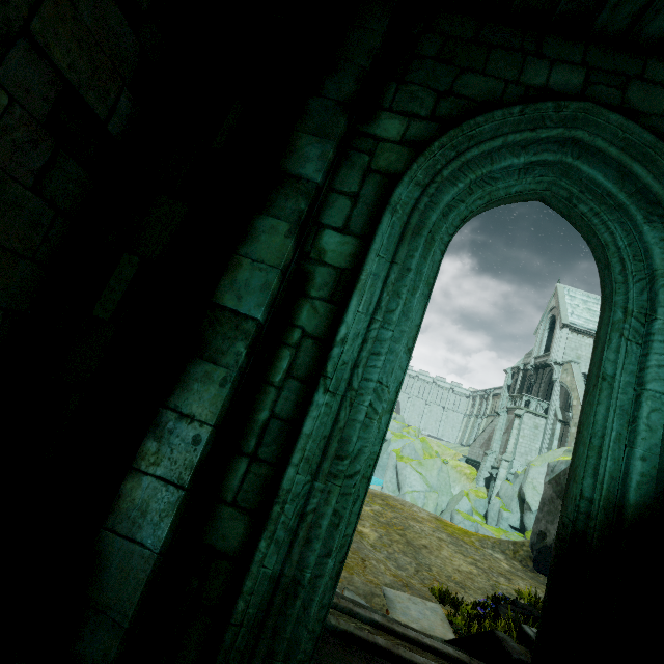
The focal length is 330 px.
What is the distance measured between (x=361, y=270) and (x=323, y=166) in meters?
0.79

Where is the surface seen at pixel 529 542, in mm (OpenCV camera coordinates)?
(6869, 7302, 11539)

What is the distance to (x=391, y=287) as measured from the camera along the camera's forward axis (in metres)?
2.25

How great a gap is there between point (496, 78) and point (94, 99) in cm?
341

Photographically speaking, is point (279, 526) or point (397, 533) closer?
point (279, 526)

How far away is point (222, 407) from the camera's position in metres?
1.96

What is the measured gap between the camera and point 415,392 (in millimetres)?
69000

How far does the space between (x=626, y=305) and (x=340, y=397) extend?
2202 mm

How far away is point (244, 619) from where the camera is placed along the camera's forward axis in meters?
1.81

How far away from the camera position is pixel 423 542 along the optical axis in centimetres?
962

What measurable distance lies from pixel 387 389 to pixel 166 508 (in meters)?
1.50

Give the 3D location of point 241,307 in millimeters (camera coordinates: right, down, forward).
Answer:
(-571, -153, 2090)

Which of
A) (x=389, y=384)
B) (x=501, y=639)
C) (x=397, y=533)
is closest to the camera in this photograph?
(x=389, y=384)

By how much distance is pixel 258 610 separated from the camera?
1.84 m

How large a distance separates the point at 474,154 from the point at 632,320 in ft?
5.40

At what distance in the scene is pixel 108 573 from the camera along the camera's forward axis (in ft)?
5.78

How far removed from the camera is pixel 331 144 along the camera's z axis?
2355 mm

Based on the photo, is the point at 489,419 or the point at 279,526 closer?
the point at 279,526

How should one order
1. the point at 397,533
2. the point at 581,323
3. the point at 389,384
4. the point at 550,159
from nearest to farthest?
1. the point at 389,384
2. the point at 550,159
3. the point at 397,533
4. the point at 581,323

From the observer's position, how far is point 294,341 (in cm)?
216

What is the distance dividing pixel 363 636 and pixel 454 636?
10.9ft

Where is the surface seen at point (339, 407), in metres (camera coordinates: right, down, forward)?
(0.05, 0.47, 2.09)

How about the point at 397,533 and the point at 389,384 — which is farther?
the point at 397,533
